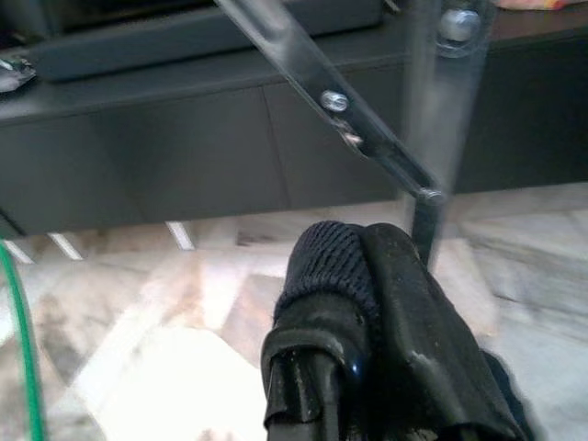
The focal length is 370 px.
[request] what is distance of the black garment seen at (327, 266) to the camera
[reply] 6.7 cm.
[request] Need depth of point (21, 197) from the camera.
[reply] 93.7 cm.
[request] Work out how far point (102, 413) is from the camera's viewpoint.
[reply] 85.9 cm.
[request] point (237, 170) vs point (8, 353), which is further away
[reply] Point (8, 353).
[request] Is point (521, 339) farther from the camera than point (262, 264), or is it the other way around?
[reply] Point (262, 264).
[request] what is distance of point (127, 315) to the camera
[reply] 104.9 cm.
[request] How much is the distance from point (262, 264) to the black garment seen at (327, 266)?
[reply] 104.1 cm.
